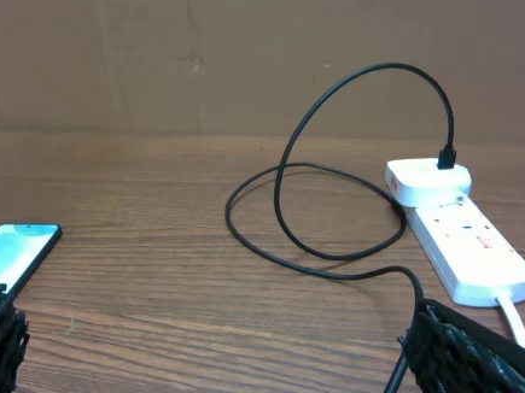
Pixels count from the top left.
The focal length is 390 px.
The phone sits thirty-five centimetres from the gripper's fingertips.
